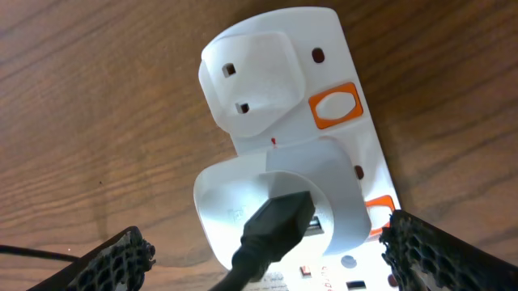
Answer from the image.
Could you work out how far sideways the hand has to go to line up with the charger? 5 mm to the right or so.
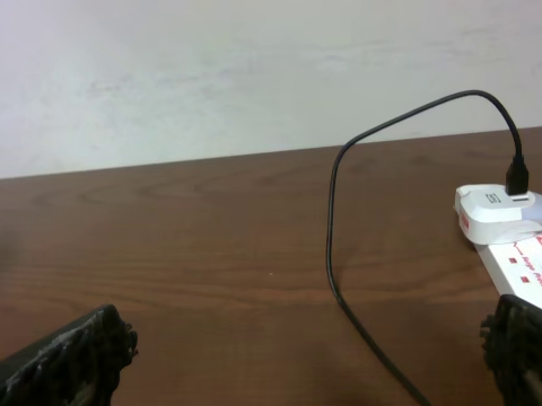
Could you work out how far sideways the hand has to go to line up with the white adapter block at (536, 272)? 186 mm to the right or so.
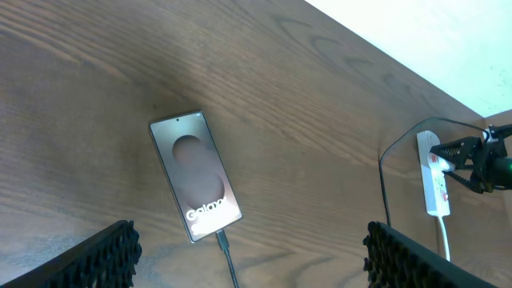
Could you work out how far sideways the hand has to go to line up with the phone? 74 mm to the left or so.
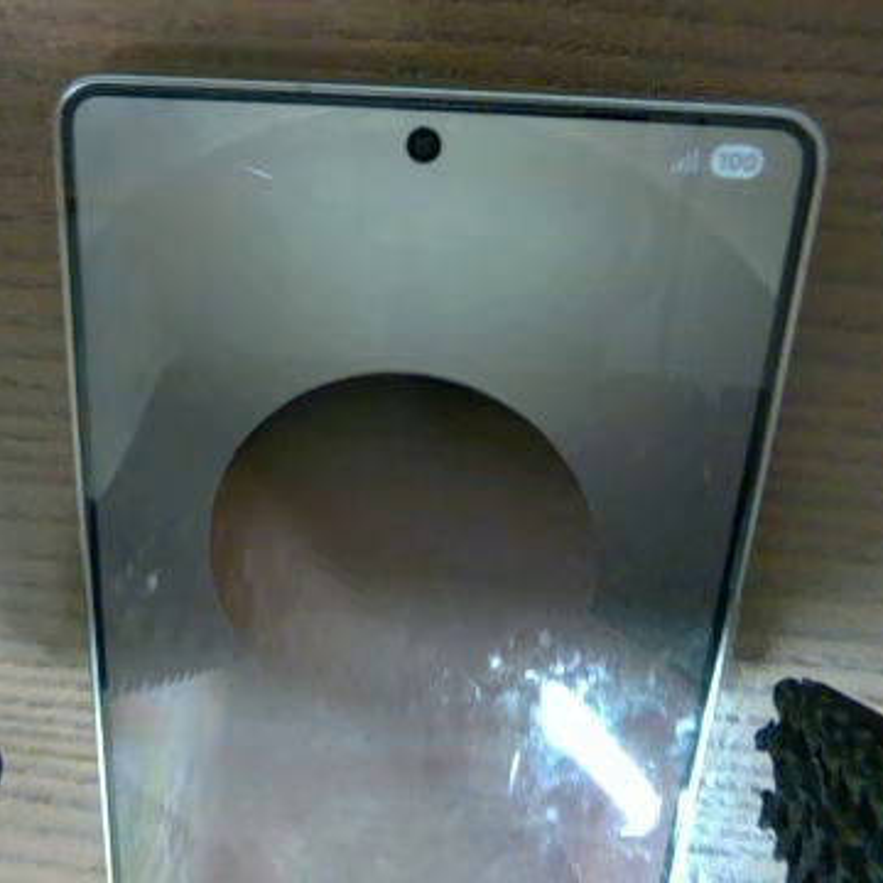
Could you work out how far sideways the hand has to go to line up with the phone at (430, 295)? 5 mm to the right or so.
